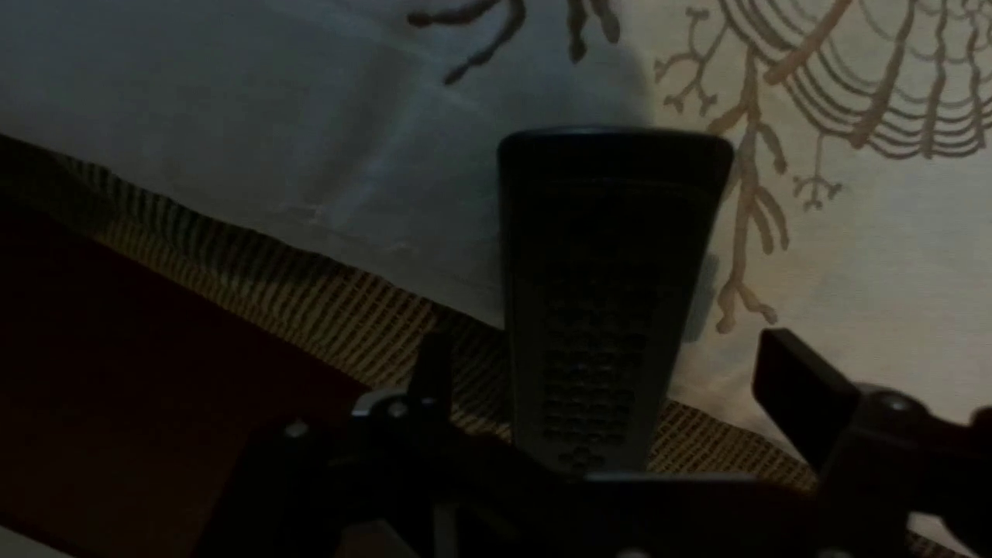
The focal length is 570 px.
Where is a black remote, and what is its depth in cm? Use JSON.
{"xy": [611, 191], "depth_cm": 13.3}
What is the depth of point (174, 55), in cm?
12.9
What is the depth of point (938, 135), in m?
0.182
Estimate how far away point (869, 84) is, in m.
0.172
